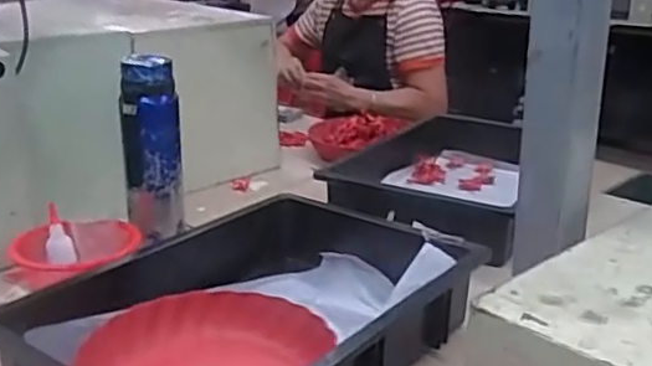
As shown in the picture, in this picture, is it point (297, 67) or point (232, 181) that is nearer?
point (232, 181)

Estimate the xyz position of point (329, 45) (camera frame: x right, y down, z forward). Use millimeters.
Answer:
(10, -369, 1958)

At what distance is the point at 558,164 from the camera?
1.290 feet

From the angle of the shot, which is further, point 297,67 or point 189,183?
point 297,67

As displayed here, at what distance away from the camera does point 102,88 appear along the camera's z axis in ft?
3.50

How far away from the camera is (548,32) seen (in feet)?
1.25

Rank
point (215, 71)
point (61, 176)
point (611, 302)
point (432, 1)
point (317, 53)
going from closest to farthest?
point (611, 302), point (61, 176), point (215, 71), point (432, 1), point (317, 53)

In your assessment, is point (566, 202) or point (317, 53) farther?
point (317, 53)

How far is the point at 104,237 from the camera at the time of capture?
0.96 metres

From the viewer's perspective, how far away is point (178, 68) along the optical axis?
1201 millimetres

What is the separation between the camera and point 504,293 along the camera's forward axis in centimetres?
33.3

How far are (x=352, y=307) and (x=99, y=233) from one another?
344 mm

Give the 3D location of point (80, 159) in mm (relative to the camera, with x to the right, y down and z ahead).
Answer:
(-351, -34, 1049)

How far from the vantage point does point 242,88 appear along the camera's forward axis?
1.31 meters

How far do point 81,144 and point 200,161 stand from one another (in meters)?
0.27

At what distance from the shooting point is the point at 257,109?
134.3 cm

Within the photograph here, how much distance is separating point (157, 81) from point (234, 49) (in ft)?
1.05

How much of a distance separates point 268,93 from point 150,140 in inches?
15.89

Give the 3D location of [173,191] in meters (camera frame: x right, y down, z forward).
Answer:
(-0.216, 0.012, 1.036)

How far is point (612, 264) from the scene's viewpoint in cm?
35.9

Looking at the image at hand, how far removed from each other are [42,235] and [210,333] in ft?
0.91

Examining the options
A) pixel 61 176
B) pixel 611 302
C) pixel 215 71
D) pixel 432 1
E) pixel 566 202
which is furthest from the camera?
pixel 432 1

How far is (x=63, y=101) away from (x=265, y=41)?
1.358 ft
